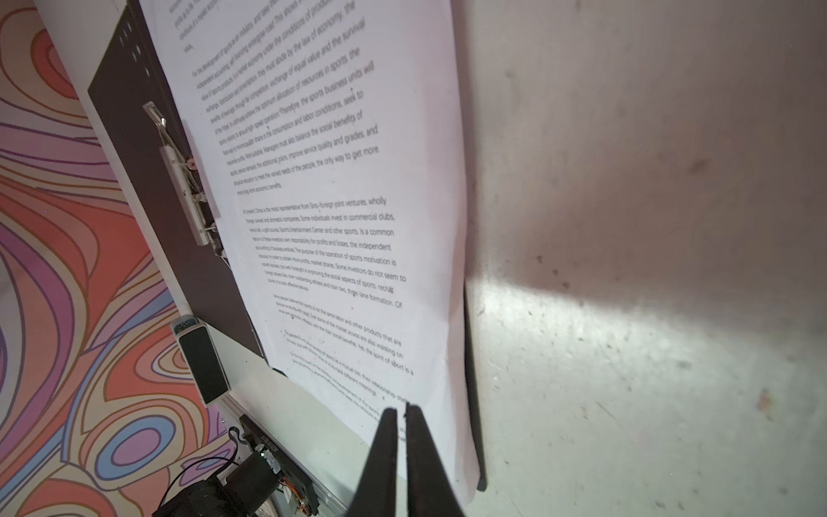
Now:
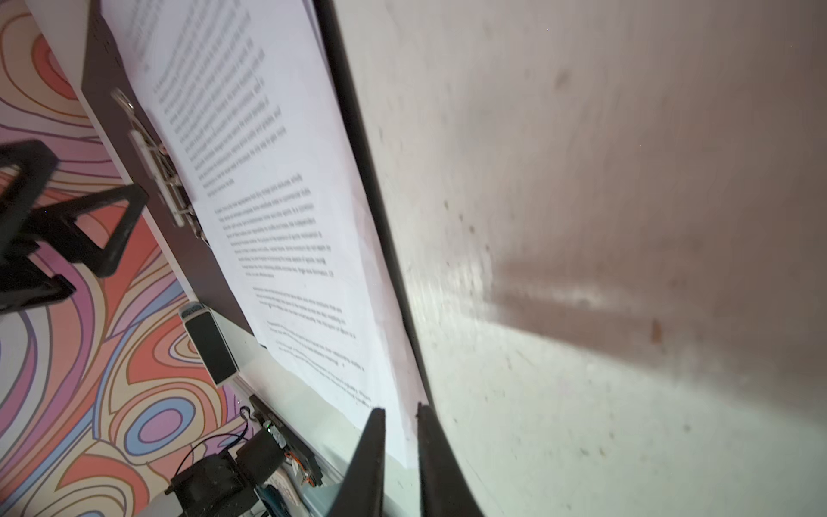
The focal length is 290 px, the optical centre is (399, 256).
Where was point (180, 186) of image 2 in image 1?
[204, 202]
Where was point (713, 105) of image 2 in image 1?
out of view
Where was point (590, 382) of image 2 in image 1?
[678, 439]
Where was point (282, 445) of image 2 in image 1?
[276, 470]
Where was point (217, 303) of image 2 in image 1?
[218, 318]
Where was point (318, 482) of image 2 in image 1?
[314, 511]
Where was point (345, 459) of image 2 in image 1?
[350, 486]
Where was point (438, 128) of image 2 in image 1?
[546, 190]
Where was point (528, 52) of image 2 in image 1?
[665, 138]
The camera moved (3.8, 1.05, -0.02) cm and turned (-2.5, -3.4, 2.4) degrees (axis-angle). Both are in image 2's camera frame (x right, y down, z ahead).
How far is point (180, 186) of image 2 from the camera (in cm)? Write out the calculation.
In image 1: (204, 202)
Lens distortion: small
Without the rotation = (204, 202) rotated by (2.5, 3.4, -2.4) degrees = (224, 199)
Shift in x = 224 - 180 = 44 px
Pixels from centre = 224 - 399 = -175 px
Depth = (focal length · move right - pixels from centre · move ahead) / shift = (290 · 3.8 - (-175) · (-0.02)) / 44 = (1102 - 3.5) / 44 = 1098.5 / 44 = 25.0 cm
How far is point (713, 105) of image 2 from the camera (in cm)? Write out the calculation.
In image 1: out of view, so can't triangulate
Estimated depth ≈ 5.1 cm
